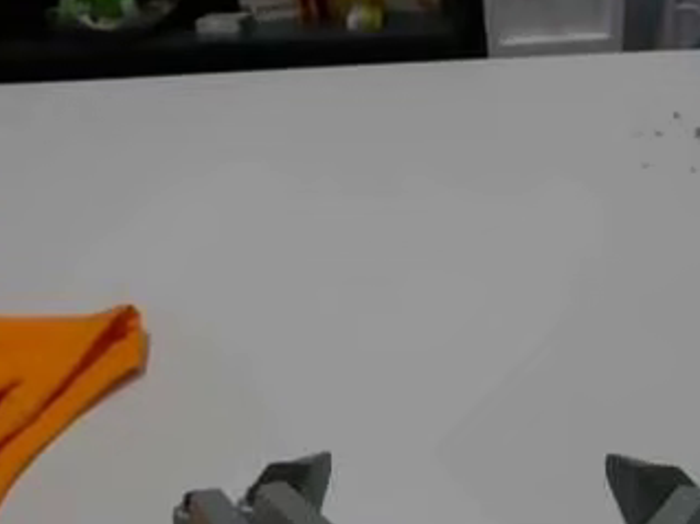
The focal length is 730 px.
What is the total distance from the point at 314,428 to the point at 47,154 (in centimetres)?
43.4

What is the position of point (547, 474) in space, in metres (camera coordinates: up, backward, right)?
(-0.088, -0.289, 0.082)

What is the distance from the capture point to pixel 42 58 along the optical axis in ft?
6.789

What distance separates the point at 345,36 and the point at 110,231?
1340mm

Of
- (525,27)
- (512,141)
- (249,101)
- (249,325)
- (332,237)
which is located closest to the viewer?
(249,325)

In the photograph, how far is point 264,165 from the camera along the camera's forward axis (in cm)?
56.9

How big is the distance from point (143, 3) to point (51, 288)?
170.5 centimetres

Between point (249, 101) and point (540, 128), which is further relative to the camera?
point (249, 101)

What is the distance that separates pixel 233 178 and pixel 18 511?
29.1 centimetres

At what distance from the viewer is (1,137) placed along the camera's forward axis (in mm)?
711

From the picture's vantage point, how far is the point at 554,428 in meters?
0.307

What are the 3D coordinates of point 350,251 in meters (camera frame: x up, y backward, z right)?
(0.006, -0.451, 0.001)

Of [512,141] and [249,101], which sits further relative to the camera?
[249,101]

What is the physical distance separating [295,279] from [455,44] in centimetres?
140.3

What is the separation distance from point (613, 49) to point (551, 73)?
1.036 metres

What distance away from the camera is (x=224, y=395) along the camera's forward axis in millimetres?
368

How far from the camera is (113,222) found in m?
0.538

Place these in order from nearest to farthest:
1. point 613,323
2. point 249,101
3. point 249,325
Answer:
point 613,323 → point 249,325 → point 249,101

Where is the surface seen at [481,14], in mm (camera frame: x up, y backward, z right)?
(584, -1724, 315)

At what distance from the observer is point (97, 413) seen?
37.7cm

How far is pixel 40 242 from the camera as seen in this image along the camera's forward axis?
536 millimetres

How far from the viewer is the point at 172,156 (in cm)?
60.9
